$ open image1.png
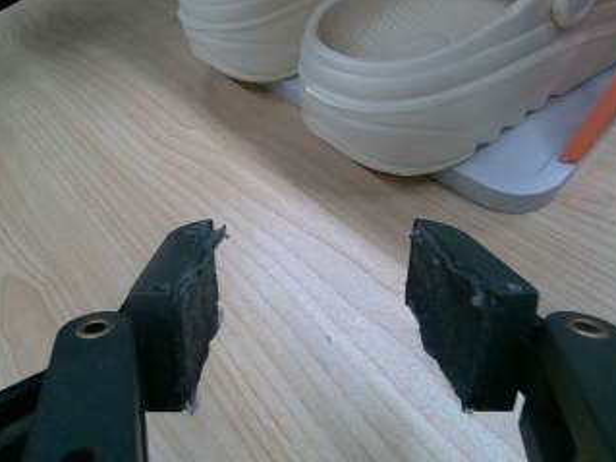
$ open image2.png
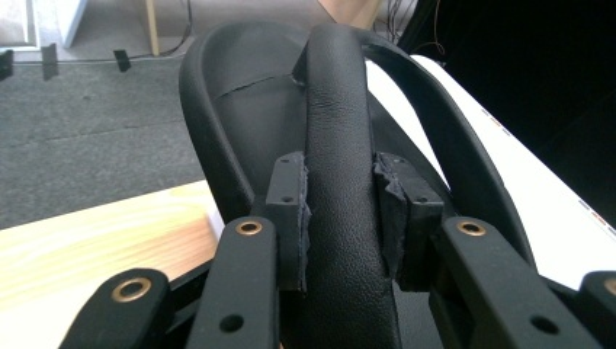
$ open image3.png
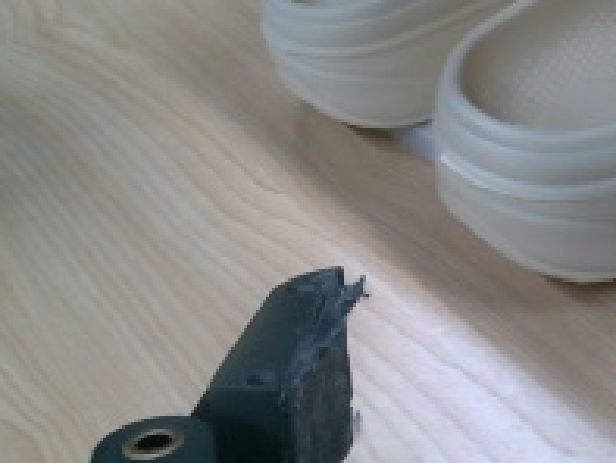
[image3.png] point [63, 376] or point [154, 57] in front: Point [63, 376].
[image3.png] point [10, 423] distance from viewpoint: 0.25 m.
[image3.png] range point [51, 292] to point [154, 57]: 0.15 m.
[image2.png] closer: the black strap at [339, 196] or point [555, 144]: The black strap at [339, 196].
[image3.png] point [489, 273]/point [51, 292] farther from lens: Point [51, 292].
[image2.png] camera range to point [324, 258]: 0.09 m.
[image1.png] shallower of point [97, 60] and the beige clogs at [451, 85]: The beige clogs at [451, 85].
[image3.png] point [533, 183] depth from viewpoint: 0.18 m.
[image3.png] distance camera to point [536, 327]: 0.21 m.
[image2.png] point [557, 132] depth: 0.95 m.
